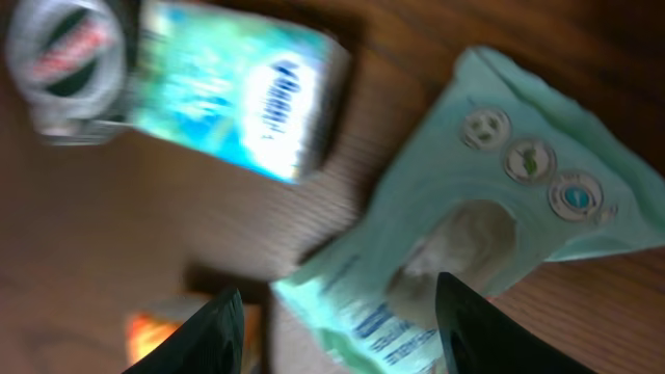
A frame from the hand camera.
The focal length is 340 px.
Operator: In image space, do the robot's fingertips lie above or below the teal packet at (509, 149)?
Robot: The robot's fingertips appear below the teal packet at (509, 149) in the picture.
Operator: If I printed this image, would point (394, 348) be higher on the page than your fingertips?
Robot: No.
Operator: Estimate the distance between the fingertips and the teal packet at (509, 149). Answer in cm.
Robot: My estimate: 7.1 cm.
